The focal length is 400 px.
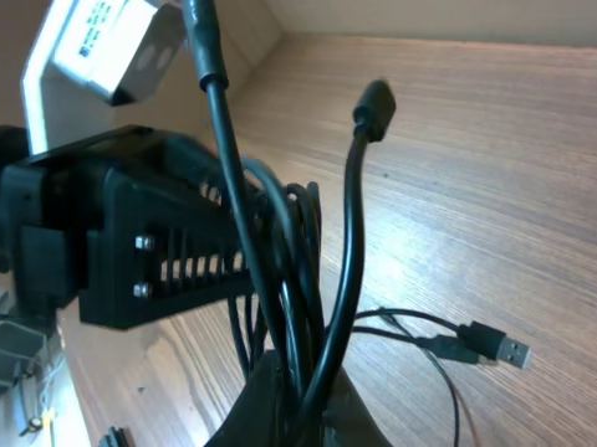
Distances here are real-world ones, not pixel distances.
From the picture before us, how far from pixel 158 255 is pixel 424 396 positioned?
310mm

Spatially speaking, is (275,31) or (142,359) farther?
(275,31)

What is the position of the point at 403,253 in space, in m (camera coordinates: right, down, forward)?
(0.121, 0.035, 0.460)

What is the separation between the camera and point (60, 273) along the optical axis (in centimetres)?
14.4

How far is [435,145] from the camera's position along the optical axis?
0.51 meters

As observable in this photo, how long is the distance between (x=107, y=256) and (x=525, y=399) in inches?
13.41

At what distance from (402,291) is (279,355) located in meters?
0.37

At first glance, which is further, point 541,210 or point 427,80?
point 427,80

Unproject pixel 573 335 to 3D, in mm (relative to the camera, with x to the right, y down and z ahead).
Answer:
(230, 94, 331)

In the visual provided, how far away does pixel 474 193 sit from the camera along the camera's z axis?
1.474 feet

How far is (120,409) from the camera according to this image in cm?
58.8

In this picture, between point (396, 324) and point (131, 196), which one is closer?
point (131, 196)

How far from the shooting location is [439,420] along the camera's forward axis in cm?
35.4

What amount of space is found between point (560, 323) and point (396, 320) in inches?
5.81

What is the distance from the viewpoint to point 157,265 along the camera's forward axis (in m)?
0.16

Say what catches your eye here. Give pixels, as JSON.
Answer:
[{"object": "cables", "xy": [310, 261]}]

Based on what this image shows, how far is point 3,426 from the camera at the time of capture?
7.369 feet

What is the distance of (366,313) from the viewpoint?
0.44 meters
